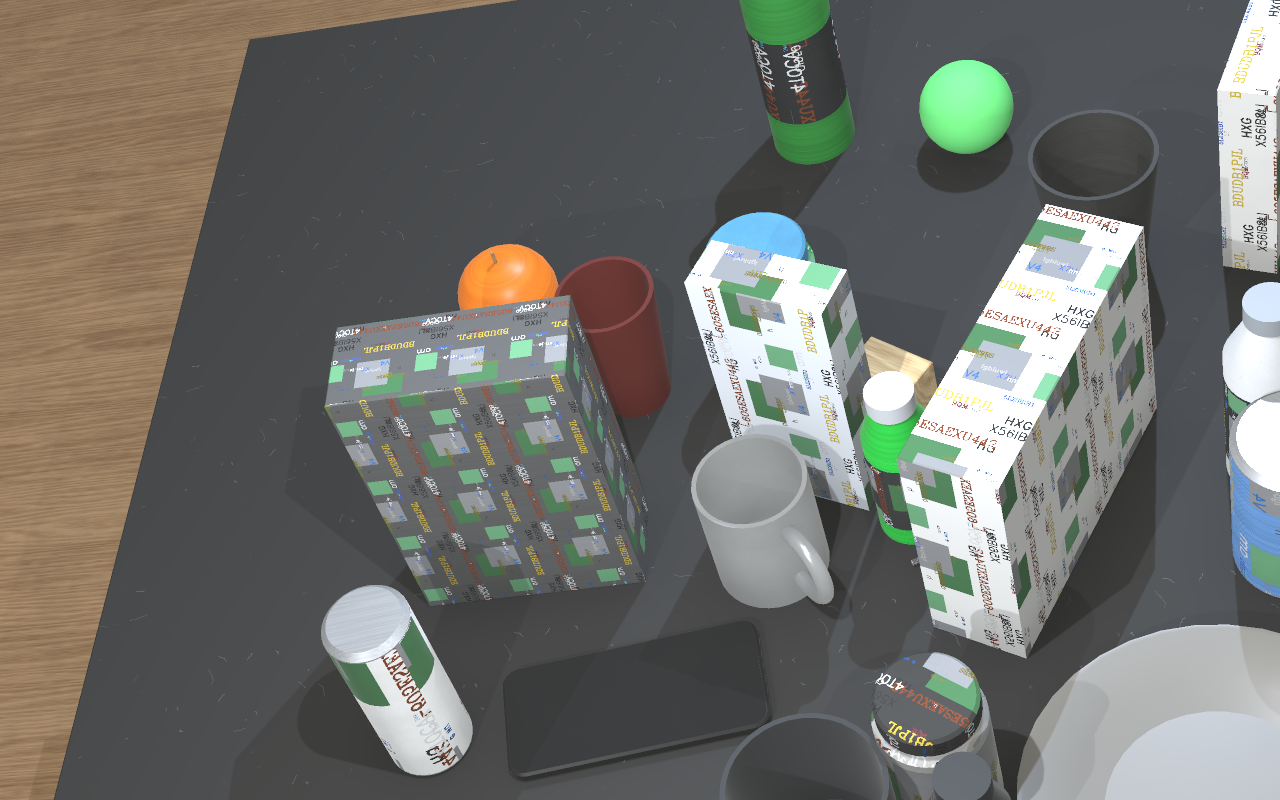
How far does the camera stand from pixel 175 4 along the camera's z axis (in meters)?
3.25

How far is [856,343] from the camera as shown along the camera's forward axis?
4.153ft

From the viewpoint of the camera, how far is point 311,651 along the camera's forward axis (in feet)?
4.52

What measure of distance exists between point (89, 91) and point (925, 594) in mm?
2175

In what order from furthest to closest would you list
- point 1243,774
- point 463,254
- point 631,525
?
point 463,254 → point 631,525 → point 1243,774

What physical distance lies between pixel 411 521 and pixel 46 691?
1281mm

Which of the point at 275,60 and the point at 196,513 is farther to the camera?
the point at 275,60

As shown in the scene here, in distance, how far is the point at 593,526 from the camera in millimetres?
1310

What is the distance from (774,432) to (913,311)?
0.17 metres

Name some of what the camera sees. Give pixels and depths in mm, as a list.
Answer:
- phone (635, 700): 1289 mm
- box (787, 358): 1260 mm

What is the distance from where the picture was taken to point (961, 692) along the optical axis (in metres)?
1.12

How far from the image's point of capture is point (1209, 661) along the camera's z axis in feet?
3.97

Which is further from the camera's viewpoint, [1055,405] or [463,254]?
[463,254]

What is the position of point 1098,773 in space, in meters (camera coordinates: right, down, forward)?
(0.255, 0.207, 1.191)

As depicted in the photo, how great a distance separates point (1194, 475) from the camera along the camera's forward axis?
4.301ft

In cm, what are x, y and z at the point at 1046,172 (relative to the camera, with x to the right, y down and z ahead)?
(26.6, -14.9, 140.2)

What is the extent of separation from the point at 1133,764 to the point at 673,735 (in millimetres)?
265

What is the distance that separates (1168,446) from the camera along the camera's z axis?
132.9cm
